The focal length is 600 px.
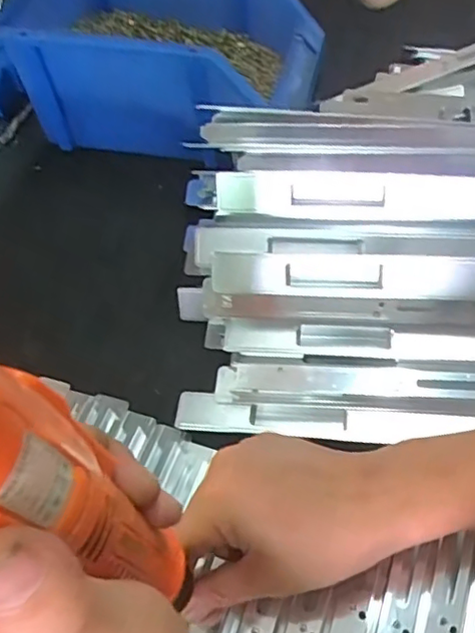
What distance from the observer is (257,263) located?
404mm

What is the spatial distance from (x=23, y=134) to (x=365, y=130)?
350mm

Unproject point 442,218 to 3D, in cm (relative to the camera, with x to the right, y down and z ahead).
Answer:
(13.9, -6.6, 40.7)

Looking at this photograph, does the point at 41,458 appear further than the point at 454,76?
No

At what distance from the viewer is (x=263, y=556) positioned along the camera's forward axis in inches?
11.43

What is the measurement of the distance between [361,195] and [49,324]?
24.8cm

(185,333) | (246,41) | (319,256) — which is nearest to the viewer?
(319,256)

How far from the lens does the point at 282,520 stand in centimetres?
28.3

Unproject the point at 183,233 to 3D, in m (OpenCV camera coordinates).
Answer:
(-0.044, -0.068, 0.513)

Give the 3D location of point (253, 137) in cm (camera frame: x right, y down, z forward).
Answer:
(1.1, -11.6, 40.6)

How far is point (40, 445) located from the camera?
0.464ft

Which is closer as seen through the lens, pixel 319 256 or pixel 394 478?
pixel 394 478

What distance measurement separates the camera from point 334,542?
28.0 cm

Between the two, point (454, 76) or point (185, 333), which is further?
point (454, 76)

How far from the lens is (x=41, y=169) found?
22.43 inches

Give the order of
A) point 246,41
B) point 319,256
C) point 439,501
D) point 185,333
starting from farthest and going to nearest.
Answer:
point 246,41 → point 185,333 → point 319,256 → point 439,501

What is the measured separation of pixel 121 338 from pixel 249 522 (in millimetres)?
213

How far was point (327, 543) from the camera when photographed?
280 millimetres

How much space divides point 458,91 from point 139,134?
274 mm

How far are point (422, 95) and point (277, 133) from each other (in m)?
0.16

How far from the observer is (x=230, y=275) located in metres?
0.41

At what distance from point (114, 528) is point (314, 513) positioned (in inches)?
4.90

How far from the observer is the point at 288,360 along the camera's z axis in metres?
0.41
